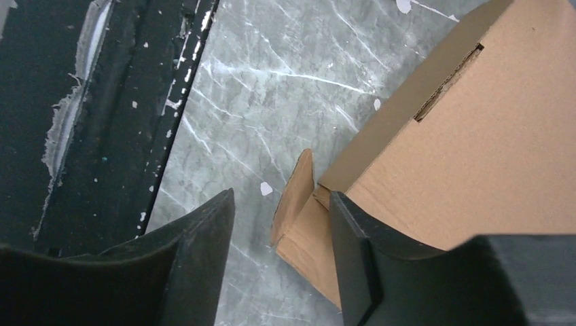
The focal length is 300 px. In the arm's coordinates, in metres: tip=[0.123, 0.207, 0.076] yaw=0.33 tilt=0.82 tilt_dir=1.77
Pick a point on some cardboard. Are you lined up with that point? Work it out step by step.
Cardboard: pixel (471, 176)
Where the gripper would land, going straight down: (272, 181)
Offset right in the image ≈ 0.113 m
Offset up in the image ≈ 0.009 m
Image right, in the arm's axes = (cos(yaw), sin(yaw)) = (cos(0.33), sin(0.33)) = (0.946, 0.324)
Image up, in the arm's axes = (-sin(yaw), cos(yaw)) = (-0.324, 0.946)
Move = offset right * image right + offset up * image up = 0.113 * (0.946, 0.324) + 0.009 * (-0.324, 0.946) = (0.104, 0.045) m
Target = tip + move = (0.123, 0.207) + (0.104, 0.045) = (0.227, 0.252) m
Length of the move = sqrt(0.104^2 + 0.045^2) = 0.113 m
Lined up (within 0.02 m)? 0.113 >= 0.02, so no
